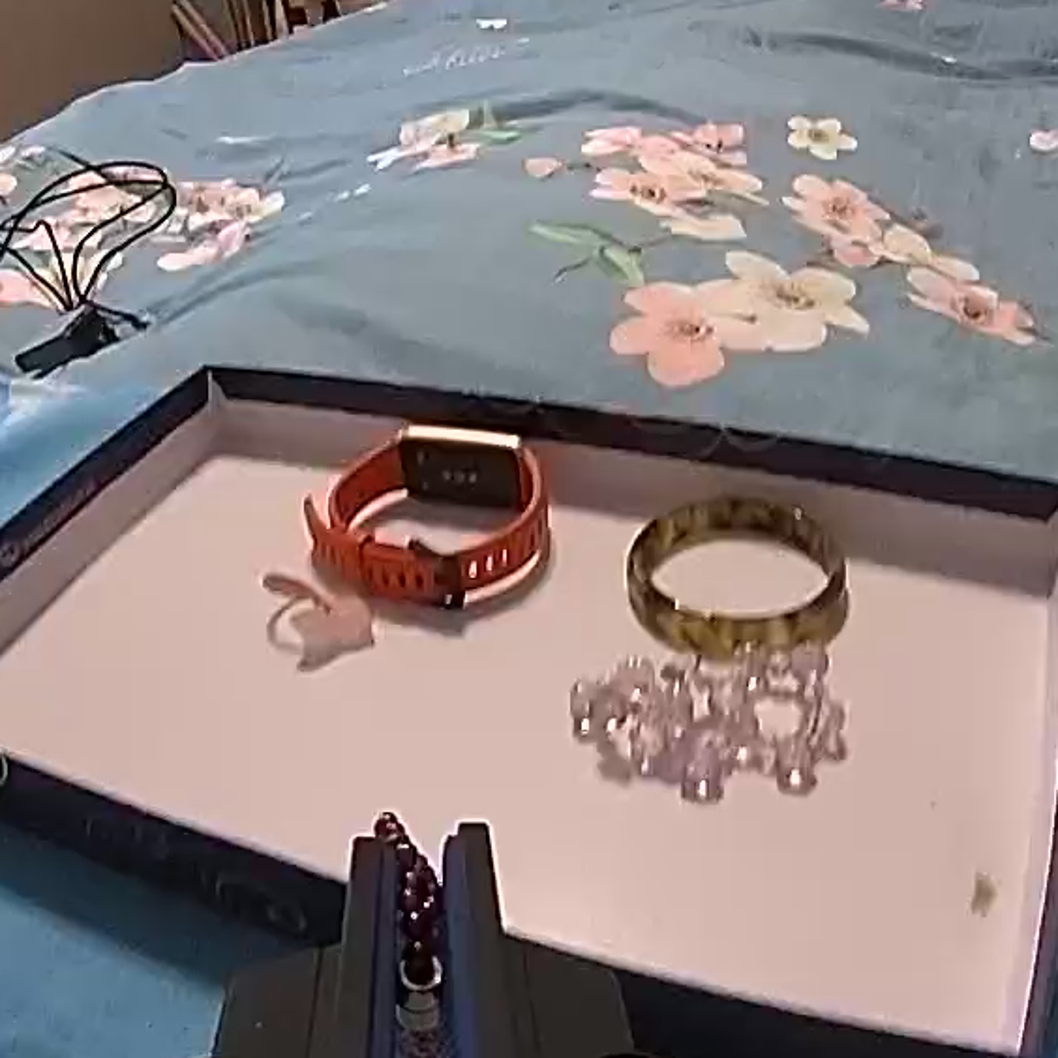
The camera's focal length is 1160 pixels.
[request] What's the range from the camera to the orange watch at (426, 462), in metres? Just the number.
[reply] 0.360
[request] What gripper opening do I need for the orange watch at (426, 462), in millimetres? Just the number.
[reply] 73
